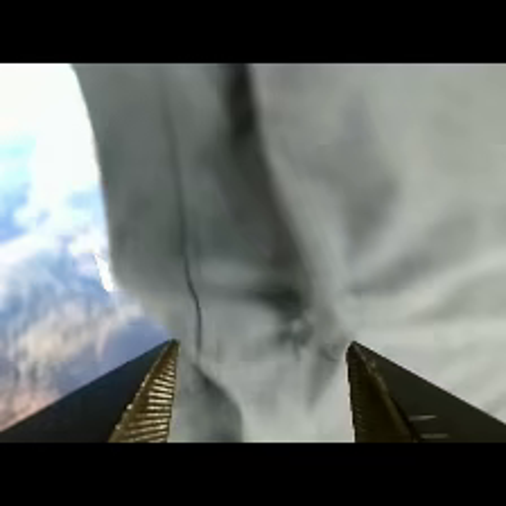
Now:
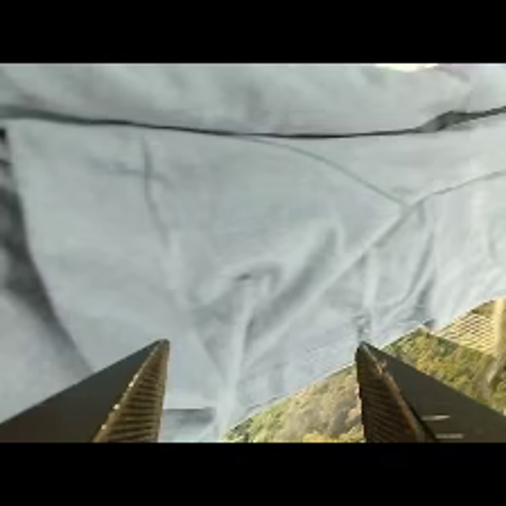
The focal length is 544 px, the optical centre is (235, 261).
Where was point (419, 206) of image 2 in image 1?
out of view
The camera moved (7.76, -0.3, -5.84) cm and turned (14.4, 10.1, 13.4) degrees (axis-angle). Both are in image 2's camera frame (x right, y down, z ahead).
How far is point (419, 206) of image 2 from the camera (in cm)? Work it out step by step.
Match in image 1: out of view, so can't triangulate
Depth ≈ 43.5 cm
